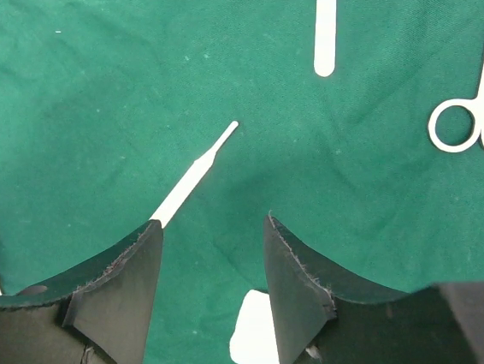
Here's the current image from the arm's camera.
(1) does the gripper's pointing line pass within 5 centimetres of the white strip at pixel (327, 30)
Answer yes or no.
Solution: No.
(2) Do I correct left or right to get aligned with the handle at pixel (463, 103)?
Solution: Right.
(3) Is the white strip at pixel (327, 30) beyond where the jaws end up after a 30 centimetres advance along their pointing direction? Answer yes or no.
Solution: No.
